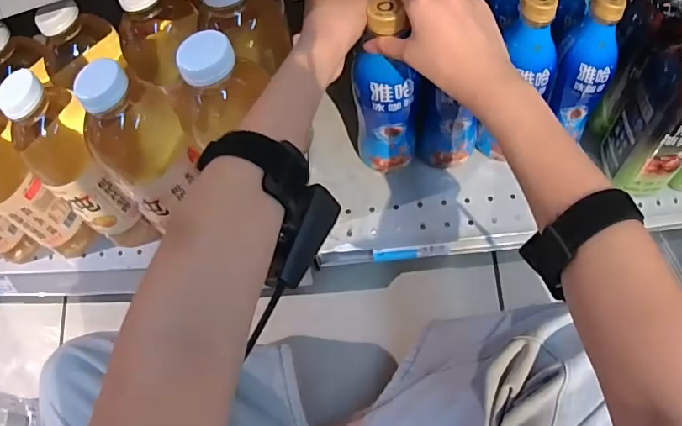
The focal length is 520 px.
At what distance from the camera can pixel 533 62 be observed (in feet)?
1.36

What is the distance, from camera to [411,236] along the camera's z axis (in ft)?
1.74

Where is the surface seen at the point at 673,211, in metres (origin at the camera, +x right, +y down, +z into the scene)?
(0.393, -0.001, 0.524)

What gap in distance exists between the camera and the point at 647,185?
492 millimetres

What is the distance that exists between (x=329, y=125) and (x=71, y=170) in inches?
11.41

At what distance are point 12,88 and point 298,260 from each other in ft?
0.89

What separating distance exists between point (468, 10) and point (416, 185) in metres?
0.25

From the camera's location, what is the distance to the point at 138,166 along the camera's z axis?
1.353 feet

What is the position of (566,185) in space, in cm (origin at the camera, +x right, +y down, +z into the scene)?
(12.1, -1.5, 25.9)

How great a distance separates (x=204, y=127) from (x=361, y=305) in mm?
326

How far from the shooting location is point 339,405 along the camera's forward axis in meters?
0.58

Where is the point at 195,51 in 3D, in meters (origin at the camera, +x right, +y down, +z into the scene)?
(-0.101, -0.109, 0.333)

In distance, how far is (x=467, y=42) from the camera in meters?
0.32

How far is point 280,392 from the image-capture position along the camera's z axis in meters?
0.48

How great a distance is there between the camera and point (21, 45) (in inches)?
16.22

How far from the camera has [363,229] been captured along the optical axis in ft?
1.76
